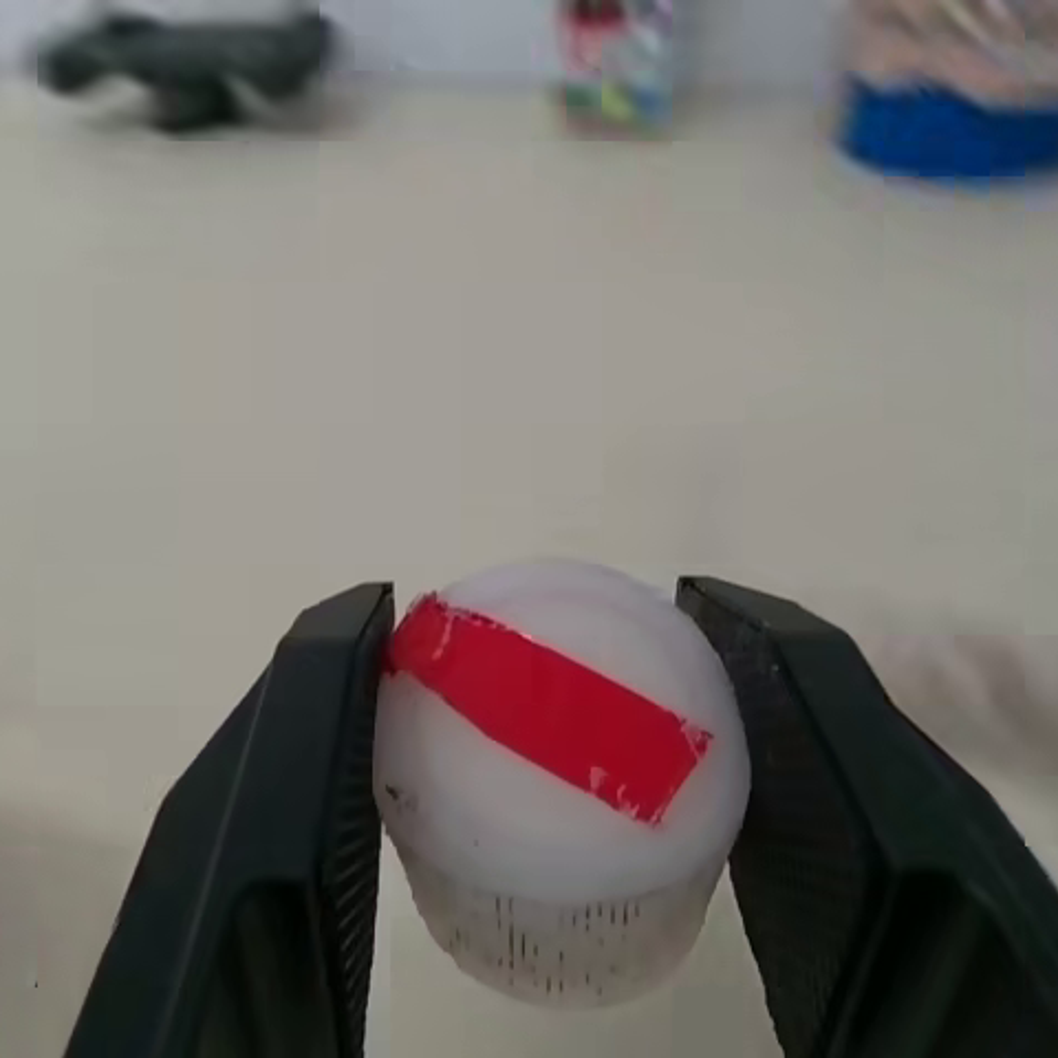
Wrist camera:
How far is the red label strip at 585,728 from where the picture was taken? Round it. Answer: Roughly 7 cm from the viewpoint.
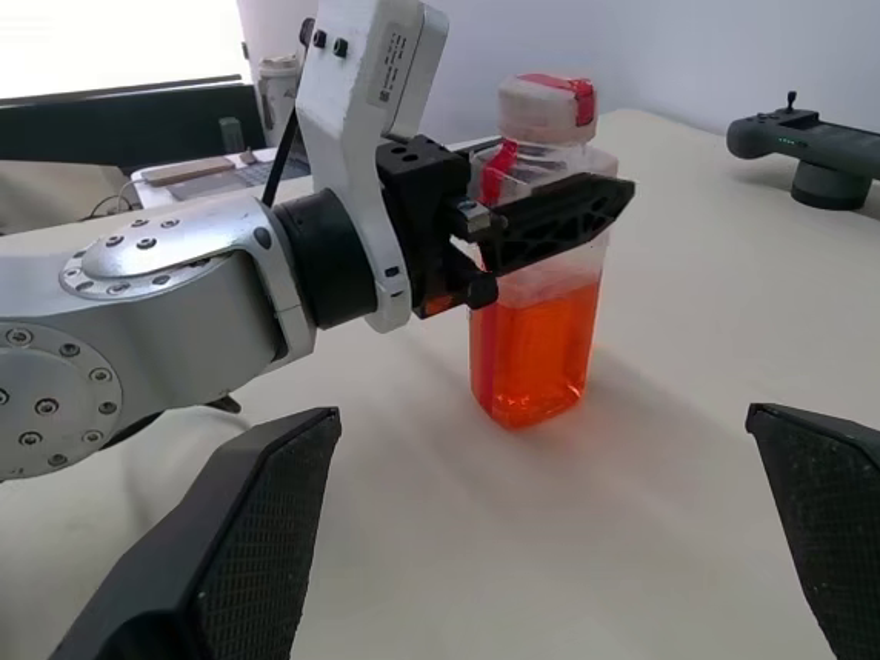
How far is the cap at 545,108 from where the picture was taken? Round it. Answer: Roughly 22 cm from the viewpoint.
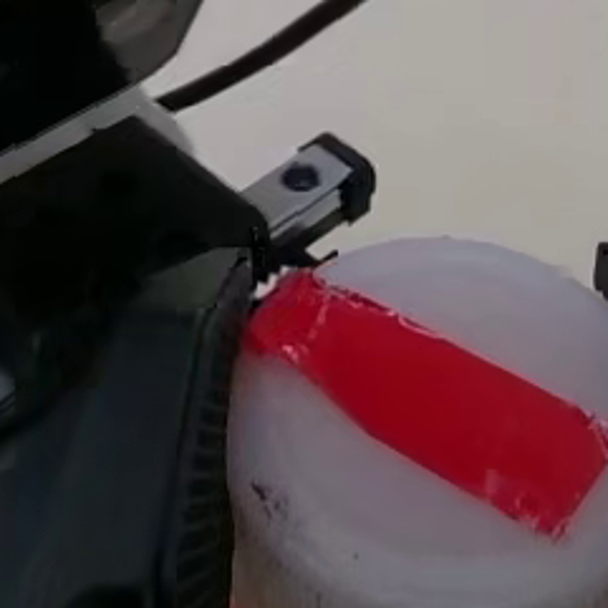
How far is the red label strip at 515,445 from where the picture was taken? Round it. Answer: Roughly 8 cm from the viewpoint.
